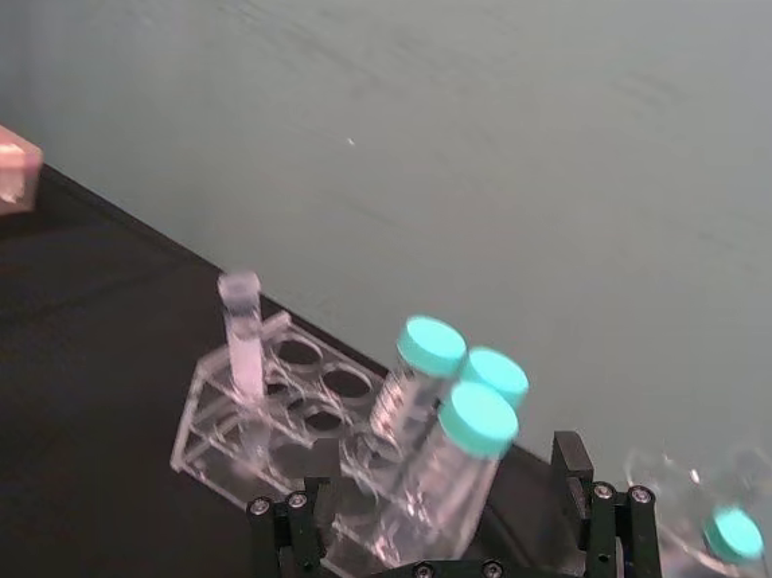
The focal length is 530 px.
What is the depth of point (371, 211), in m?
0.808
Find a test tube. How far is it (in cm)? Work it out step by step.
Pixel: (244, 331)
Edge pixels: (238, 273), (244, 401)
Apparent size = sqrt((244 - 238)**2 + (401 - 273)**2) = 128 px
Actual size ~ 6.6 cm
Distance = focal length * actual size / apparent size = 530 * 6.6 / 128 = 27.3 cm
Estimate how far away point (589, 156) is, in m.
0.682
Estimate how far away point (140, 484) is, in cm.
27.7
